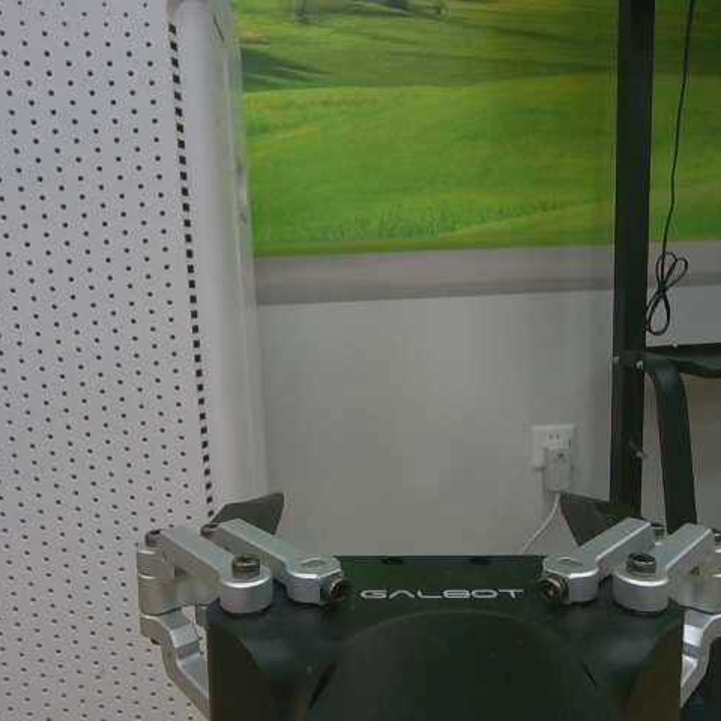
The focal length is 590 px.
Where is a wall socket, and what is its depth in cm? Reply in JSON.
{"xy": [546, 436], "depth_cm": 115.2}
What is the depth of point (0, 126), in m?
0.508
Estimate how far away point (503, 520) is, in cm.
117.7
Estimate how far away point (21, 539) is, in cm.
56.0
